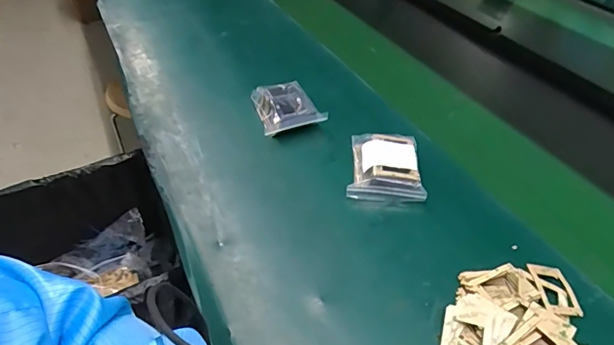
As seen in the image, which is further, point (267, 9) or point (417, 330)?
point (267, 9)

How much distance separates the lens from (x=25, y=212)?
77.3 cm

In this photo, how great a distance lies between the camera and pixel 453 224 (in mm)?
488

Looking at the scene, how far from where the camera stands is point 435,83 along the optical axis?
24.83 inches

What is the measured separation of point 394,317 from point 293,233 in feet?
0.452

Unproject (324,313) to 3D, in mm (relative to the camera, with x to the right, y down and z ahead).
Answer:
(17, 132, 408)

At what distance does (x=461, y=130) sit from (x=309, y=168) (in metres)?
0.245

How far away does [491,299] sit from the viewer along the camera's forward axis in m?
0.405

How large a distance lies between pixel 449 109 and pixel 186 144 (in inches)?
14.75

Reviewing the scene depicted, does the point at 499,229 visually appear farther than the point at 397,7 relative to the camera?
No

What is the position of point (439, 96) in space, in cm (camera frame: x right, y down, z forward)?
(19.2, -10.9, 63.1)

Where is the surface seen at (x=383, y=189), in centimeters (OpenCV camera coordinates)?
(8.8, 1.9, 50.6)

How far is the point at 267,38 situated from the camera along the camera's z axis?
85.1 centimetres

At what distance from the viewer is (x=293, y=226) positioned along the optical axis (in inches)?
18.95

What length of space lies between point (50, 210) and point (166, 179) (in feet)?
1.240

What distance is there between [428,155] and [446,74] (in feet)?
2.082

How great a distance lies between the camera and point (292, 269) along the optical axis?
0.444 m

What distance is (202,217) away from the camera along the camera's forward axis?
0.502 m

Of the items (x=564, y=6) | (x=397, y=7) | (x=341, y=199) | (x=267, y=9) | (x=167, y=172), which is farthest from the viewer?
(x=397, y=7)

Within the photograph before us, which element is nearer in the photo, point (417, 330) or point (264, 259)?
point (417, 330)

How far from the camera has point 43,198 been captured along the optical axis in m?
0.774

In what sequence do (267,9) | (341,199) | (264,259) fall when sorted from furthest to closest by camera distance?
(267,9) → (341,199) → (264,259)

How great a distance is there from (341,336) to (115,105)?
42.29 inches
